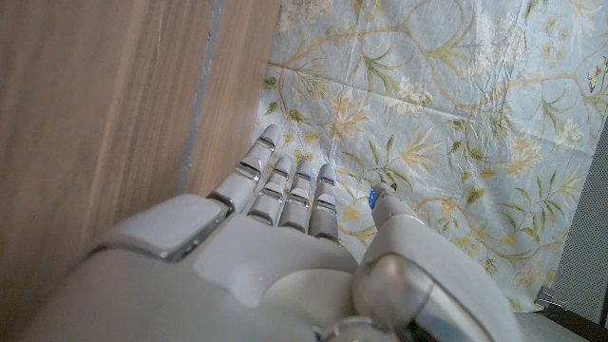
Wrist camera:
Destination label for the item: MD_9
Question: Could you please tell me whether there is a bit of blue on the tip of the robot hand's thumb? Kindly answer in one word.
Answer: Yes

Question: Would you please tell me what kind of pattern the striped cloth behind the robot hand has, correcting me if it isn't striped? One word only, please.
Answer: Floral

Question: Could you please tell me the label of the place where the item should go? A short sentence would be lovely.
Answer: The item should go to MD_9.

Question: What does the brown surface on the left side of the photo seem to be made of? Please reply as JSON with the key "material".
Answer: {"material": "wood"}

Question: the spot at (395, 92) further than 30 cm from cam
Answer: Yes.

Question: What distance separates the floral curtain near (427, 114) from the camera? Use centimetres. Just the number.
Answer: 48

